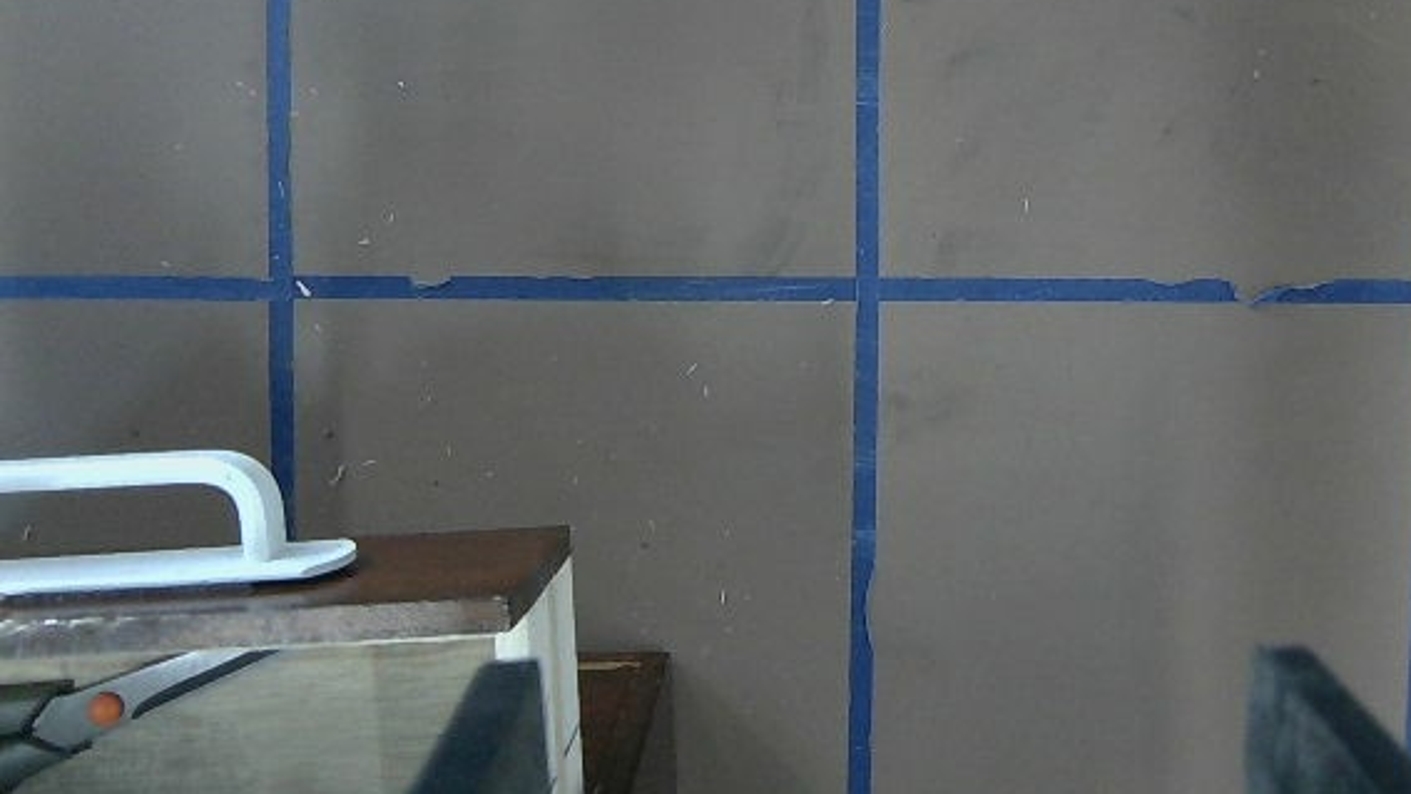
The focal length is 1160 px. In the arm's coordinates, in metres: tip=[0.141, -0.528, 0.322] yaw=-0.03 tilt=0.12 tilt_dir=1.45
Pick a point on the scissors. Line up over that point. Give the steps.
Scissors: pixel (53, 720)
Going straight down, the gripper lands at: (830, 415)
Gap right in the picture ~ -0.245 m
Gap up in the picture ~ -0.075 m
Picture right, in the arm's axes = (cos(yaw), sin(yaw)) = (cos(-0.03), sin(-0.03)) = (1.000, -0.030)
Picture up, in the arm's axes = (-sin(yaw), cos(yaw)) = (0.030, 1.000)
Move = gap right * picture right + gap up * picture up = -0.245 * (1.000, -0.030) + (-0.075) * (0.030, 1.000) = (-0.247, -0.068) m
New position = tip + move = (0.141, -0.528) + (-0.247, -0.068) = (-0.106, -0.596) m
Distance to move = sqrt((-0.247)**2 + (-0.068)**2) = 0.256 m
Lined up before moving (within 0.02 m)? 0.256 >= 0.02, so no
